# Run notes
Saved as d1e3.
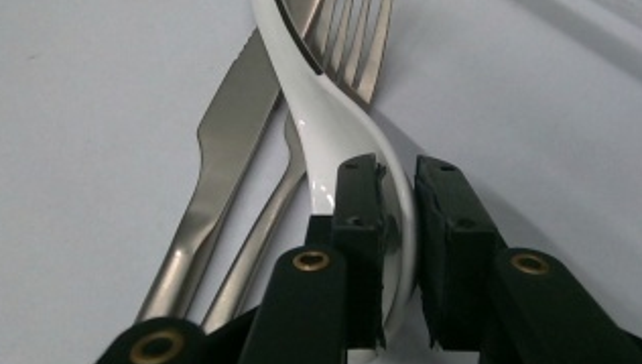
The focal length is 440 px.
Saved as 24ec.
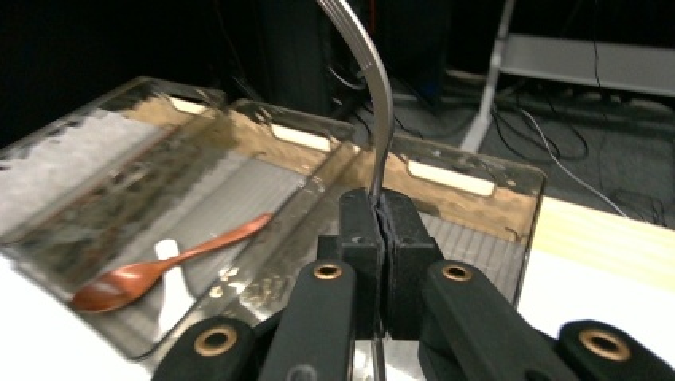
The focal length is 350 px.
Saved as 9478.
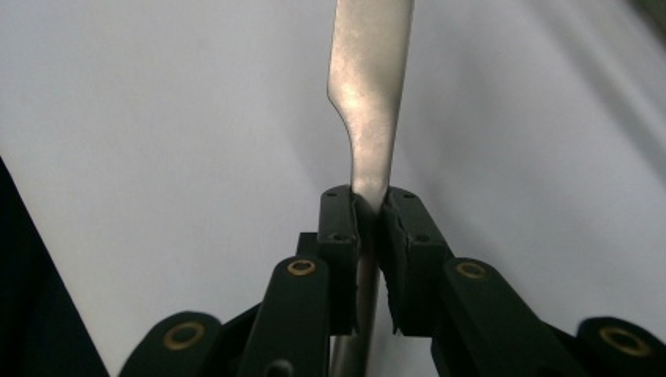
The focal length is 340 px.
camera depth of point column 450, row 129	14.2 cm.
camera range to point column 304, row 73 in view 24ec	142.7 cm.
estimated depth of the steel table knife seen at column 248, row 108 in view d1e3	13.6 cm.
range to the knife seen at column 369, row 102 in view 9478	8.8 cm.
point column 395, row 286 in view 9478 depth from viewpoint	7.9 cm.
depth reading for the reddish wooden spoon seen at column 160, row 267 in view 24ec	31.6 cm.
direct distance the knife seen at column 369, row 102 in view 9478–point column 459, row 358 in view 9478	6.1 cm.
